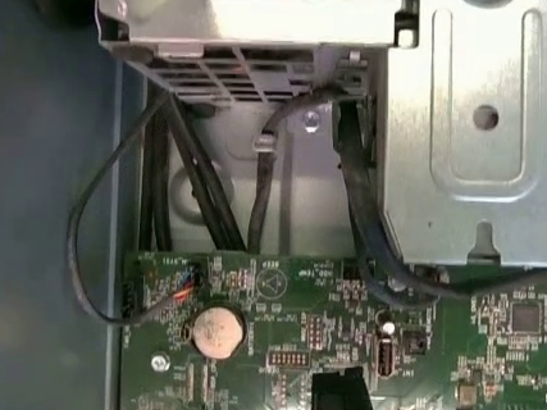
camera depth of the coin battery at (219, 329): 8.0 in
